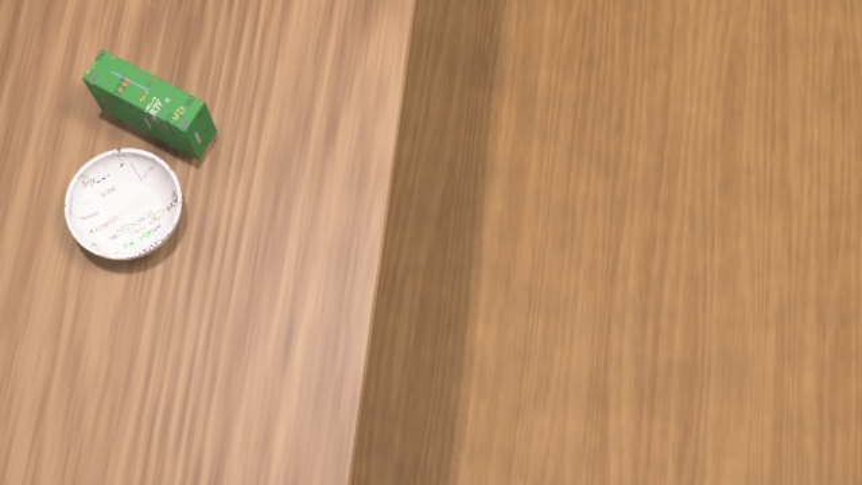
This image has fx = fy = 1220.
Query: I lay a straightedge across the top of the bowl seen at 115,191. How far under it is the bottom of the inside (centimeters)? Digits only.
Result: 2.2
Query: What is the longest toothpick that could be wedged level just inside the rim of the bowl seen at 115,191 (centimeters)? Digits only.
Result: 7.7
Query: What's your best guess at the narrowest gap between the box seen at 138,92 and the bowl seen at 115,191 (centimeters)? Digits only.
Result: 1.8
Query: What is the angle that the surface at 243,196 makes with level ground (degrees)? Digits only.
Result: 0
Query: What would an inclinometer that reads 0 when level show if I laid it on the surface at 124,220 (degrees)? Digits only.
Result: 0
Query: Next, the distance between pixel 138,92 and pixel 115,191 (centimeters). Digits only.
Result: 8.0
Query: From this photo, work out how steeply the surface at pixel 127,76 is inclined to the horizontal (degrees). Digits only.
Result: 0
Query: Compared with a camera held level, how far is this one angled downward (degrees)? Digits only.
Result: 72
